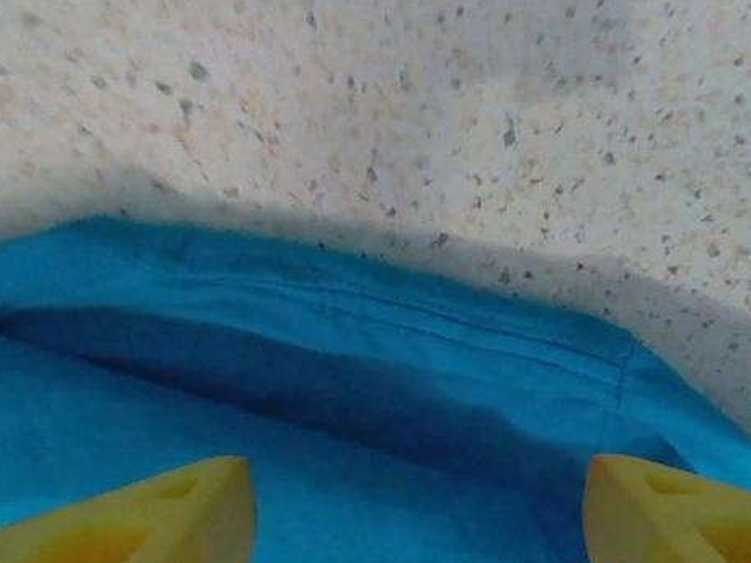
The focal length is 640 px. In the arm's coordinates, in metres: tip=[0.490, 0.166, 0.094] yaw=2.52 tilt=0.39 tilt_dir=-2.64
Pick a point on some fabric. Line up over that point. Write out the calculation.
Fabric: pixel (418, 421)
Where the gripper would land: (370, 362)
Gap right in the image: about 0.013 m
Gap up in the image: about -0.018 m
Image right, in the arm's axes = (cos(yaw), sin(yaw)) = (cos(2.52), sin(2.52)) = (-0.813, 0.582)
Image up, in the arm's axes = (-sin(yaw), cos(yaw)) = (-0.582, -0.813)
Move = gap right * image right + gap up * image up = 0.013 * (-0.813, 0.582) + (-0.018) * (-0.582, -0.813) = (0.000, 0.022) m
New position = tip + move = (0.490, 0.166) + (0.000, 0.022) = (0.490, 0.188) m
Length of the move = sqrt(0.000^2 + 0.022^2) = 0.022 m
Lined up before moving (within 0.02 m)? 0.022 >= 0.02, so no
